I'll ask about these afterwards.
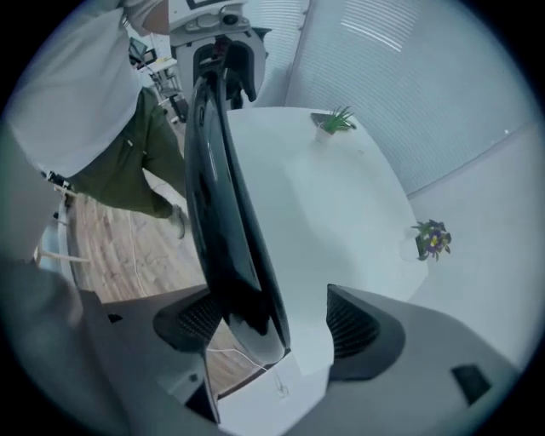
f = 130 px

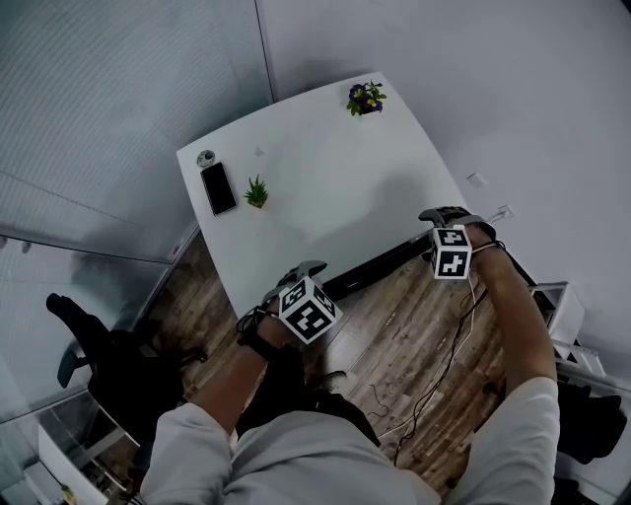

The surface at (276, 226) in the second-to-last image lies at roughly 26 cm from the camera.
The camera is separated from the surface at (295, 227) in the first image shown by 27 cm.
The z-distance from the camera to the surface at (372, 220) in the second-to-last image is 29 cm.
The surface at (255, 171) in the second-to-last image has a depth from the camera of 29 cm.
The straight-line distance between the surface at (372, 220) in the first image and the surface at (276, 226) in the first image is 26 cm.
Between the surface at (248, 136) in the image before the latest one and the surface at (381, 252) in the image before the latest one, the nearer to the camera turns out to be the surface at (381, 252) in the image before the latest one.
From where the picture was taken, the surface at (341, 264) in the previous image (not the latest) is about 25 cm away.
